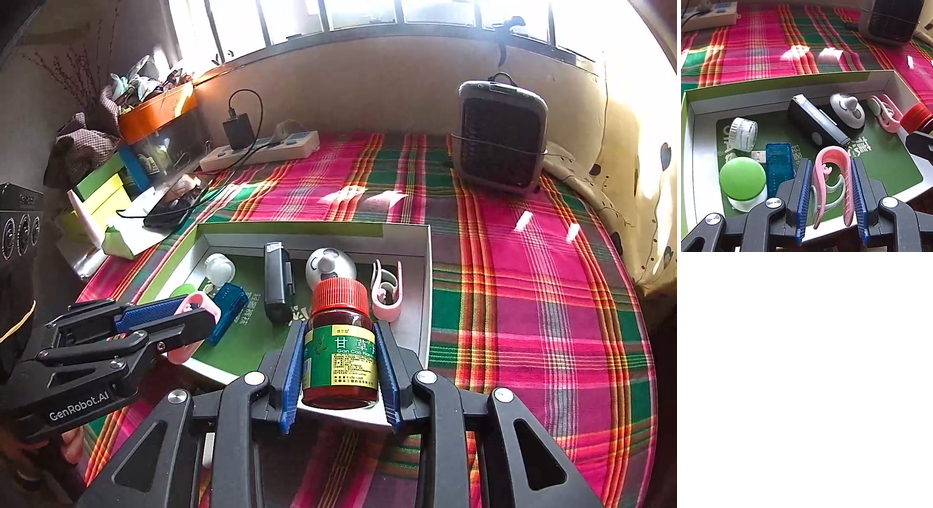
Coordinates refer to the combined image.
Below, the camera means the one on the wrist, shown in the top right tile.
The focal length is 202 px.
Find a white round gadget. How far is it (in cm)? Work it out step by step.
Location: (847, 110)
Endpoints: (838, 93), (859, 129)
Span in the image = √((859 - 838)² + (129 - 93)²) = 42 px
Real span ≈ 4.3 cm
Distance from the camera = focal length · real span / span in the image = 202 · 4.3 / 42 = 20.7 cm
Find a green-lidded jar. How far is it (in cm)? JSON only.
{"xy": [743, 179], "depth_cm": 12.0}
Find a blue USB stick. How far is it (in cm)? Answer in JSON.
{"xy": [777, 161], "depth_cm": 15.2}
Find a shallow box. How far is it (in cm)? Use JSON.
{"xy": [686, 138], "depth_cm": 14.2}
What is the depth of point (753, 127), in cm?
16.0
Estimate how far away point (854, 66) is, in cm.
30.0
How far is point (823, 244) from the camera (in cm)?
12.5
